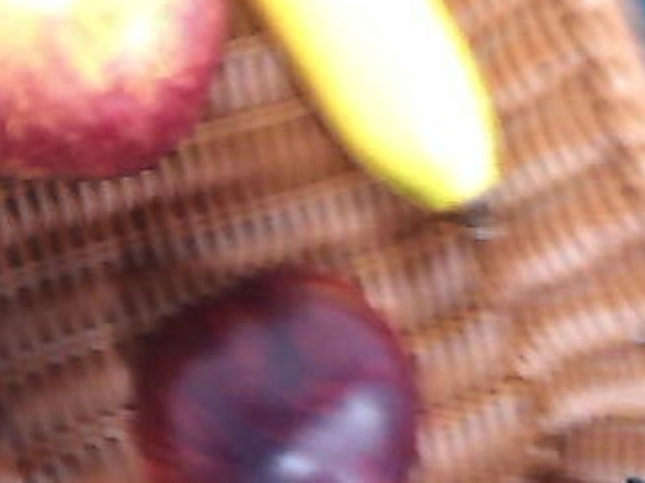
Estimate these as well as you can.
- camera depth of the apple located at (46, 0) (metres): 0.173
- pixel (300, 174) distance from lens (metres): 0.244
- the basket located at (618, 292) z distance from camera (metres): 0.211
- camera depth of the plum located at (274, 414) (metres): 0.169
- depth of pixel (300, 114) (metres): 0.247
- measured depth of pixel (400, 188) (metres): 0.218
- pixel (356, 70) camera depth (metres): 0.211
